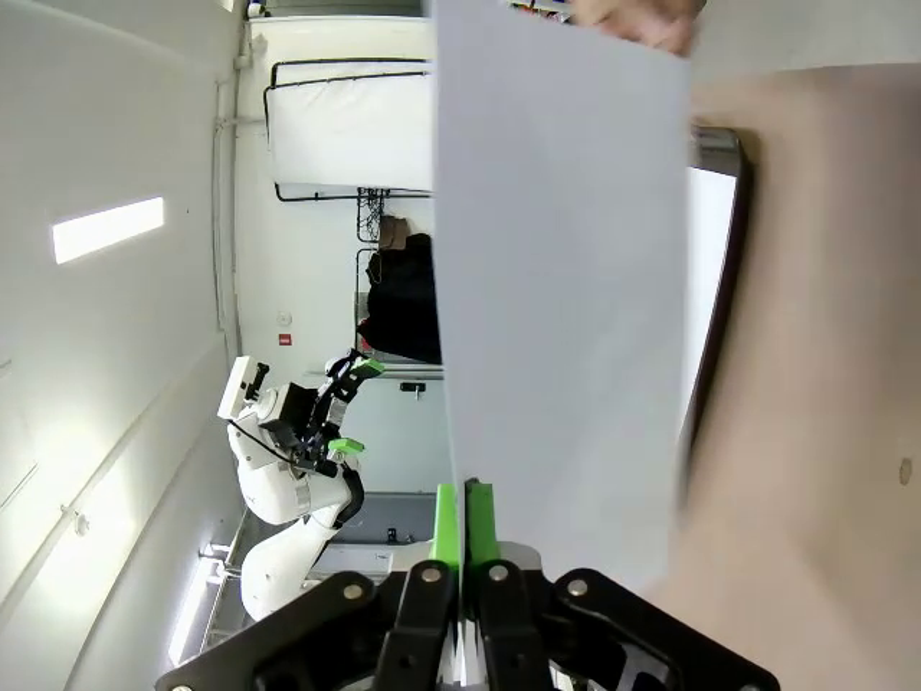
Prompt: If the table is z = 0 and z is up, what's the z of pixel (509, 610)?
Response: 27.1 cm.

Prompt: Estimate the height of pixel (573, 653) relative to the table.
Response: 25.7 cm.

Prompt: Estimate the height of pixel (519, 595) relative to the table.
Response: 26.8 cm.

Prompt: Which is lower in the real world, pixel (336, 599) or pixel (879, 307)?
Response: Pixel (879, 307).

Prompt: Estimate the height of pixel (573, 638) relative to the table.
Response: 25.8 cm.

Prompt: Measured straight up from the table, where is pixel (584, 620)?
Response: 25.7 cm.

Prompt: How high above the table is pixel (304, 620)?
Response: 31.0 cm.

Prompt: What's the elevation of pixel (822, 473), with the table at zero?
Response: 0.0 cm.

